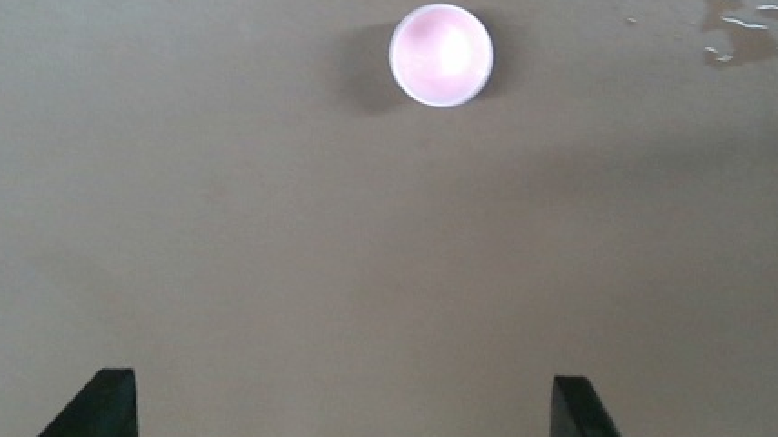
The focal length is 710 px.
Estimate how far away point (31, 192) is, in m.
0.636
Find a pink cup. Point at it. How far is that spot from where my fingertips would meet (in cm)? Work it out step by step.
Where the fingertips would meet: pixel (345, 414), depth ≈ 16.4 cm
Pink cup: pixel (442, 48), depth ≈ 55.7 cm
Ahead = object depth − fingertip depth = 55.7 − 16.4 = 39.3 cm
Right of the fingertips ≈ 5.2 cm
Down from the fingertips ≈ -14.1 cm
Total distance = √(ahead² + right² + down²) = √(39.3² + 5.2² + (-14.1)²) = 42.1 cm
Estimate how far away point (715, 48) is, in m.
0.621
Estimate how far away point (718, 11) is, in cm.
61.4
